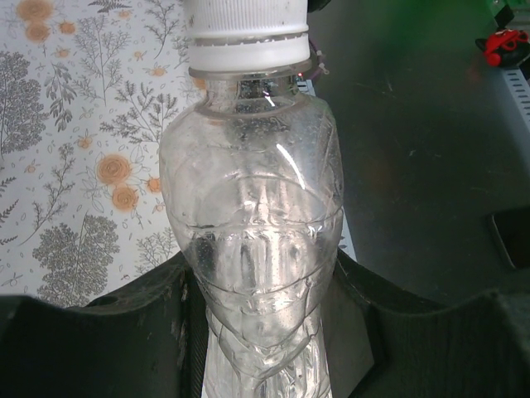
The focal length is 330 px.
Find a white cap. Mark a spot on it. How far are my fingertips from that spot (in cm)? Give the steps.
Where the fingertips would meet: pixel (264, 240), depth ≈ 14.9 cm
White cap: pixel (236, 35), depth ≈ 7.2 cm
Forward = object depth - fingertip depth = 7.2 - 14.9 = -7.7 cm
Right of the fingertips ≈ -0.7 cm
Down from the fingertips ≈ -5.5 cm
Straight-line distance = √(forward² + right² + down²) = √((-7.7)² + (-0.7)² + (-5.5)²) = 9.5 cm
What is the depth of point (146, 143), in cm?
41.5
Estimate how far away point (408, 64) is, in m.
0.519
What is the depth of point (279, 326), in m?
0.086
